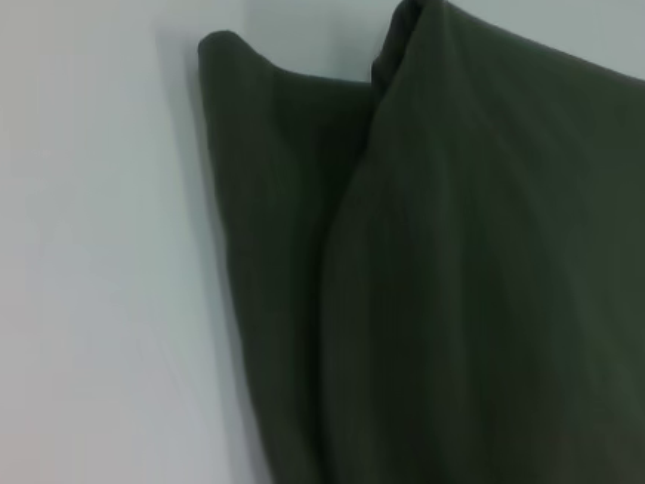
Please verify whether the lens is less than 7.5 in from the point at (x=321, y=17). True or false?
false
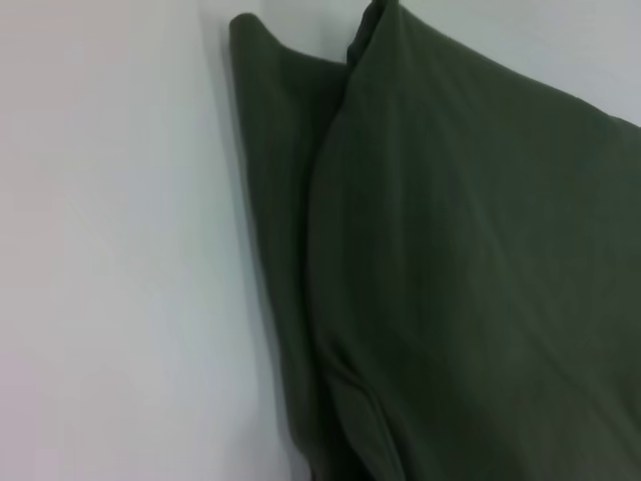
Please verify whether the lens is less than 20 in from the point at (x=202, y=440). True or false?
true
